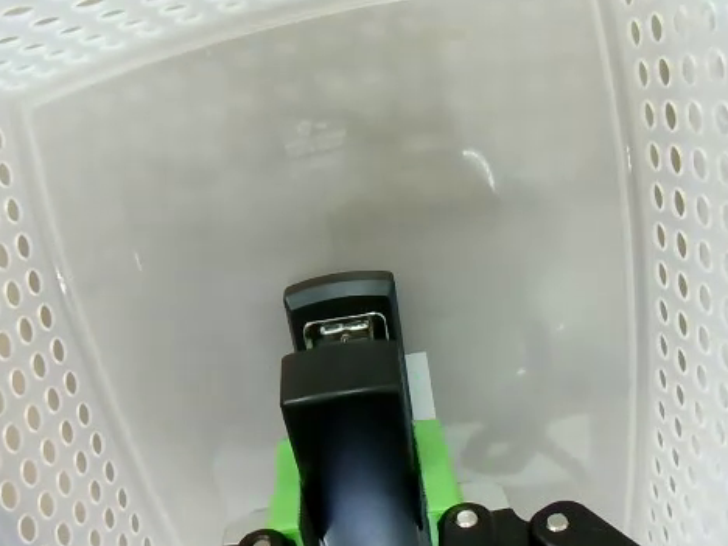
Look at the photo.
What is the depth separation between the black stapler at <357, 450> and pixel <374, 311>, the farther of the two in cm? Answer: ~3.1 cm.
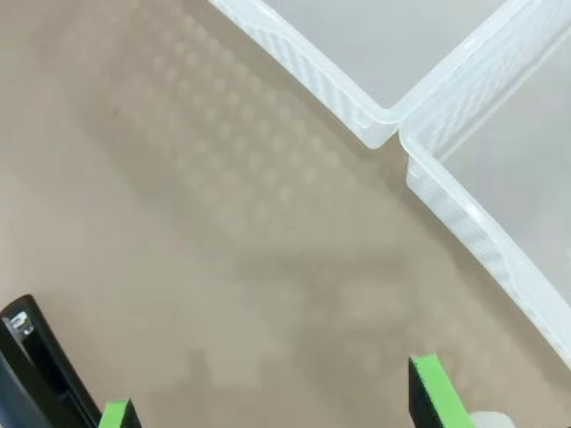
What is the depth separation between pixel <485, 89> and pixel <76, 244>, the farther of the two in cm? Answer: ~4.3 cm.
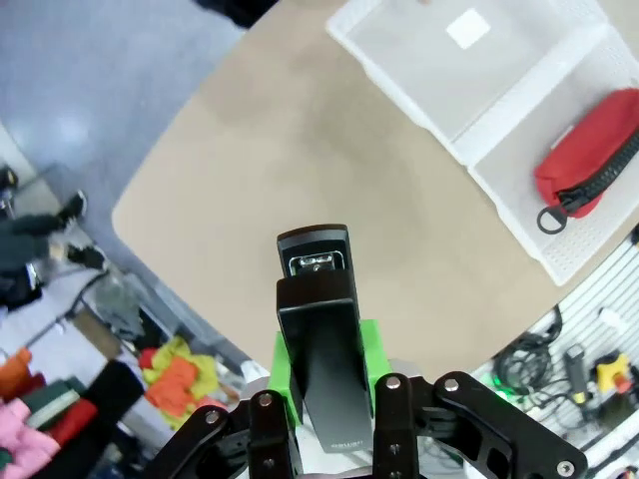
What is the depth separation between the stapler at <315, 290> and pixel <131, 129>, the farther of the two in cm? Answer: ~119.1 cm.
